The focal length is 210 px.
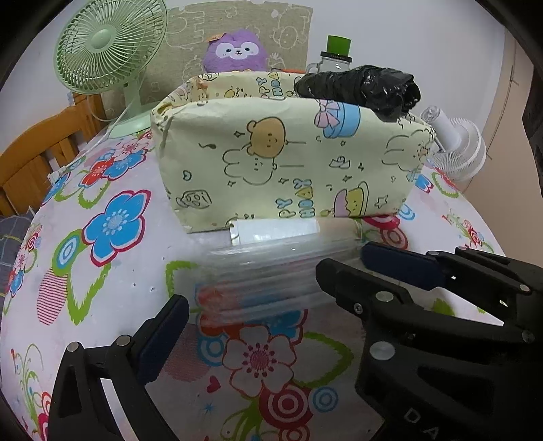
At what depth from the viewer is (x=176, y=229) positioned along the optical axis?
0.158m

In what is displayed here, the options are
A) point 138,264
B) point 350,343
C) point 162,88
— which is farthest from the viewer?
point 162,88

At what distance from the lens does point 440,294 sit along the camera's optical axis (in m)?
0.131

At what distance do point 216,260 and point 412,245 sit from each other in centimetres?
17.0

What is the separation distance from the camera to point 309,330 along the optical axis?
0.116m

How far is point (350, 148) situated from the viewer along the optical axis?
0.111m

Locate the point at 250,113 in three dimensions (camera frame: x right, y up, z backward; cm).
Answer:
(-1.1, 5.8, -8.5)

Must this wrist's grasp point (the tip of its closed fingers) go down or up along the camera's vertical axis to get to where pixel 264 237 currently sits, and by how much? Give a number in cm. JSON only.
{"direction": "up", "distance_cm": 3.5}

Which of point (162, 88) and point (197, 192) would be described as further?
point (162, 88)

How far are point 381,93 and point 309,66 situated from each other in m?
0.429

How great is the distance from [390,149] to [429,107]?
67.0 cm

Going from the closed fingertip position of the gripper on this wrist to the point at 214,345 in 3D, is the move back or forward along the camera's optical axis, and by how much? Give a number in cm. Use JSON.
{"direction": "back", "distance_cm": 2.4}

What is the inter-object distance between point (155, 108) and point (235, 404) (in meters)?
0.160

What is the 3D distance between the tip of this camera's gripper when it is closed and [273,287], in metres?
0.003

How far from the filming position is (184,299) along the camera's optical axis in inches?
3.92

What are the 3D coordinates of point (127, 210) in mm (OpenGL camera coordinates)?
(-146, 26, -170)

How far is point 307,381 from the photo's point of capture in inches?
3.78

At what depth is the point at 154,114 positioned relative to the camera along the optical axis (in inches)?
2.98

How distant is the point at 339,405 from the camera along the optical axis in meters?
0.086

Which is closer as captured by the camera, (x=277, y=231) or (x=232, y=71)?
(x=277, y=231)

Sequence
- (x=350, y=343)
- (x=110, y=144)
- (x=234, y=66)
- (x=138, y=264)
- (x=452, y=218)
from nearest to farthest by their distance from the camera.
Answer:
1. (x=350, y=343)
2. (x=138, y=264)
3. (x=452, y=218)
4. (x=110, y=144)
5. (x=234, y=66)

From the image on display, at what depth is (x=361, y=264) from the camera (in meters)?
0.146

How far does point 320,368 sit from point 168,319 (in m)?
0.086

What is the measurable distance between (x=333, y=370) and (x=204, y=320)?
8.3 centimetres

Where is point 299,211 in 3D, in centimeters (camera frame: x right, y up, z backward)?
(1.9, 1.9, -15.1)

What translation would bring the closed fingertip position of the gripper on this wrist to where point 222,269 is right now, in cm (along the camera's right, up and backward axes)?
(-3.5, 1.3, -0.8)

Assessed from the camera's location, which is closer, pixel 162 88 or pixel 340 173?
pixel 340 173
